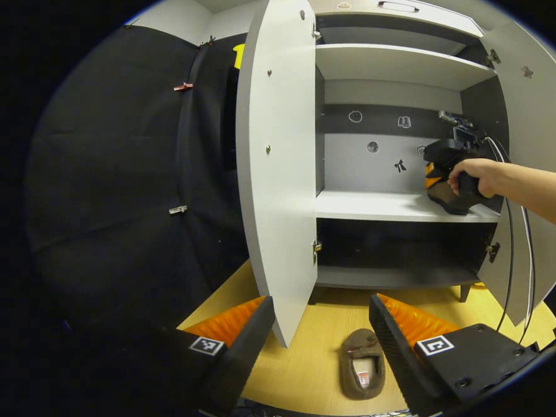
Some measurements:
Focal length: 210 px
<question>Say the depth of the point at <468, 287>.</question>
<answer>0.328 meters</answer>
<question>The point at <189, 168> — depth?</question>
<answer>0.865 meters</answer>
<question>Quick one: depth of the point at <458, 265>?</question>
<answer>0.373 meters</answer>
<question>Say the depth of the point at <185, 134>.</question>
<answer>0.834 meters</answer>
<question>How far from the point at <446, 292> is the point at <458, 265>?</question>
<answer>0.125 meters</answer>
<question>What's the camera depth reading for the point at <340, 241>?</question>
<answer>0.649 meters</answer>
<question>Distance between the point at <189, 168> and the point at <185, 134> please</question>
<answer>0.188 meters</answer>
